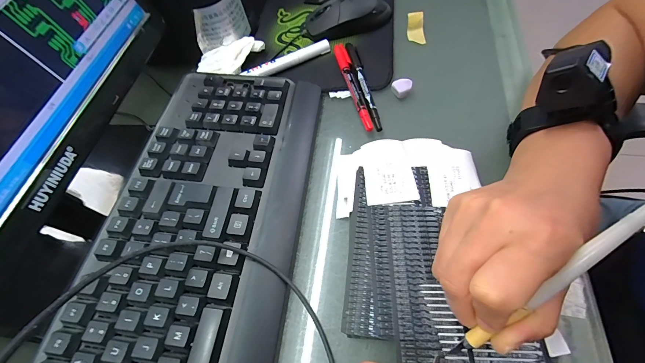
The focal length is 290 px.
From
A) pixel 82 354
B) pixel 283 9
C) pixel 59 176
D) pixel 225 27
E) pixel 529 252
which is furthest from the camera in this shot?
pixel 283 9

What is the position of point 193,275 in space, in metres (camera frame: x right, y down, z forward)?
(-0.097, 0.071, 0.222)

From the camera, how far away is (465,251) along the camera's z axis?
6.56 inches

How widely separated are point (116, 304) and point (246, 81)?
248 millimetres

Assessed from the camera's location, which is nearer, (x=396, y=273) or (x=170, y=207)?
(x=396, y=273)

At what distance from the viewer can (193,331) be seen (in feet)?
0.671

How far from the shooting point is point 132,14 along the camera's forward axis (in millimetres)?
311

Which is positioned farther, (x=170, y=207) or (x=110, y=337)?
(x=170, y=207)

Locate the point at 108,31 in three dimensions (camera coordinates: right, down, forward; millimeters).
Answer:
(-208, -147, 287)

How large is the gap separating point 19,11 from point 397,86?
32.9cm

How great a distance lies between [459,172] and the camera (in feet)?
0.801

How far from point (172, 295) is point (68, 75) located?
0.209 meters

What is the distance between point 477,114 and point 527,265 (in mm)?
209

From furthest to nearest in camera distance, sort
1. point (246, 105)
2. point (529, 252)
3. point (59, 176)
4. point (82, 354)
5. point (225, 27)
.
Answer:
point (225, 27) > point (246, 105) > point (59, 176) > point (82, 354) > point (529, 252)

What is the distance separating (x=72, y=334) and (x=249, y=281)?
124 millimetres

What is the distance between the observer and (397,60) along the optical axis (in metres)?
0.365

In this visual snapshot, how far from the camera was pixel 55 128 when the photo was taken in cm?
24.2

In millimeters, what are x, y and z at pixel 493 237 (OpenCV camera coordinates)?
(92, 30, 159)

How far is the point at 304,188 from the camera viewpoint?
0.923ft

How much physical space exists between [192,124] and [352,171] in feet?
0.561

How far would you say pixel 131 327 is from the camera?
0.205 m

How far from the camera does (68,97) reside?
25.2cm

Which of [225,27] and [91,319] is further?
[225,27]
